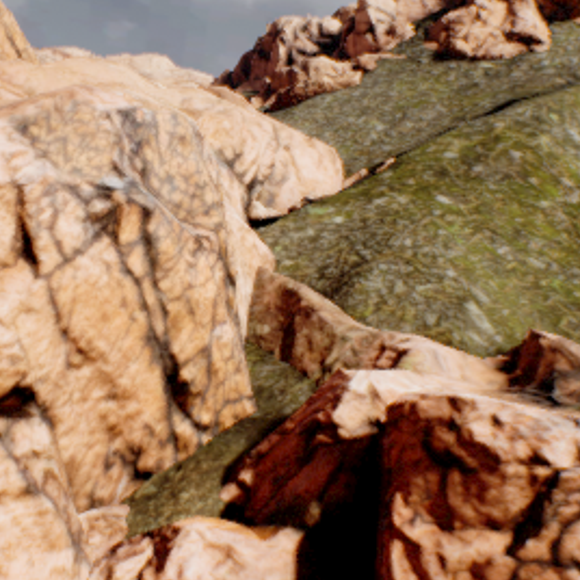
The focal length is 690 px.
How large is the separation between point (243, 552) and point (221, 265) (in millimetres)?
12592

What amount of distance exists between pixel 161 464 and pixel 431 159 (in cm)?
3531

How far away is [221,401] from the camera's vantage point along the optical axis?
3082 cm

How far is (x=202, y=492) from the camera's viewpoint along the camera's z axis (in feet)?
89.4

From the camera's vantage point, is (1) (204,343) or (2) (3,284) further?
(1) (204,343)

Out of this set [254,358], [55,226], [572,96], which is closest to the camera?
[55,226]

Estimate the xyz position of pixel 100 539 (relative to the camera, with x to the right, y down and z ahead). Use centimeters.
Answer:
(-686, 886, 2467)

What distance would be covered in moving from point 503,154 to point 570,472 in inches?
1527

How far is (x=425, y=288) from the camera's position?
1558 inches

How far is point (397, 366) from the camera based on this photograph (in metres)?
32.2

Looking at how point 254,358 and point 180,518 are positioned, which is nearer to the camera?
point 180,518

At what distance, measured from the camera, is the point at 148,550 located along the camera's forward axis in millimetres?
23212

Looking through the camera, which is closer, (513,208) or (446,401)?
(446,401)

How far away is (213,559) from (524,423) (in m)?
10.2

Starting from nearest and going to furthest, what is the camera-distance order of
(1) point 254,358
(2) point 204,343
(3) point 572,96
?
(2) point 204,343 < (1) point 254,358 < (3) point 572,96

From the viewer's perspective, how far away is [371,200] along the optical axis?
4956 cm

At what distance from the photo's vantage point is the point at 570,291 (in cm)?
4290

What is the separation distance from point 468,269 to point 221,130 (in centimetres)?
1712

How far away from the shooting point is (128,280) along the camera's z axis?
25.5 meters

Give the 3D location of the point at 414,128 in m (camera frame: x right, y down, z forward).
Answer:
(12.23, -16.84, 73.95)

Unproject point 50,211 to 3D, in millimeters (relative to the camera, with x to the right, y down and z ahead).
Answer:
(-8437, -2777, 23142)

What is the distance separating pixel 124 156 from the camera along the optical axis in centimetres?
2666

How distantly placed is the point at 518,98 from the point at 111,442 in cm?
5650
